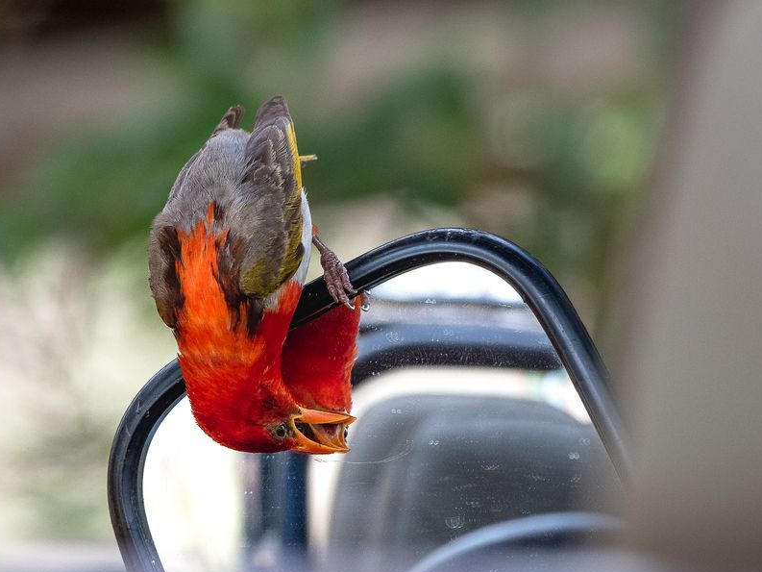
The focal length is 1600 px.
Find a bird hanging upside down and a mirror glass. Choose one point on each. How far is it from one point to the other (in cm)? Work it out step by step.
Bird hanging upside down: at (253, 292), depth ≈ 56.3 cm
Mirror glass: at (405, 451), depth ≈ 54.3 cm
Gap in the image plane ≈ 7.6 cm
Depth gap = 56.3 − 54.3 = 2.0 cm
Straight-line distance = √(gap in the image plane² + depth gap²) = √(7.6² + 2.0²) = 7.9 cm
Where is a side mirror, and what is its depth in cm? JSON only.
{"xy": [378, 356], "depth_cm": 52.8}
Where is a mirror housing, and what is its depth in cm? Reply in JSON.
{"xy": [315, 306], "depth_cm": 54.2}
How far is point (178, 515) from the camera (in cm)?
55.9
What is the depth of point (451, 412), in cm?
53.3
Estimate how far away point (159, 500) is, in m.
0.560
